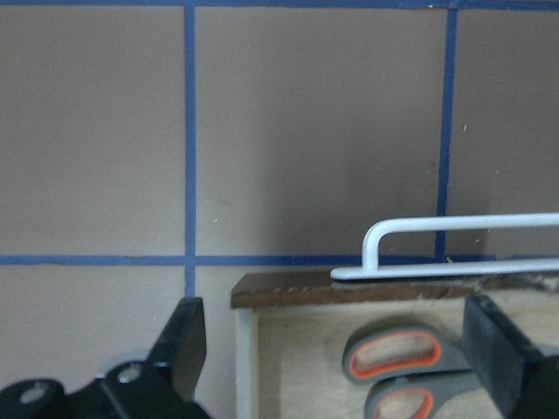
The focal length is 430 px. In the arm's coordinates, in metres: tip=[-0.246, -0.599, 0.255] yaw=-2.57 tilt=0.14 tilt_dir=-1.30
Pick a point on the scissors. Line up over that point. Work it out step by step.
Scissors: at (419, 370)
Spot straight below the gripper: (310, 217)
Error right in the image ≈ 0.071 m
Error up in the image ≈ -0.092 m
Image right, in the arm's axes = (cos(yaw), sin(yaw)) = (cos(-2.57), sin(-2.57)) = (-0.841, -0.541)
Image up, in the arm's axes = (-sin(yaw), cos(yaw)) = (0.541, -0.841)
Move = error right × image right + error up × image up = 0.071 × (-0.841, -0.541) + (-0.092) × (0.541, -0.841) = (-0.109, 0.039) m
Goal = tip + move = (-0.246, -0.599) + (-0.109, 0.039) = (-0.355, -0.560) m
Length of the move = √((-0.109)² + 0.039²) = 0.116 m
Already lined up (within 0.02 m)? 0.116 ≥ 0.02, so no
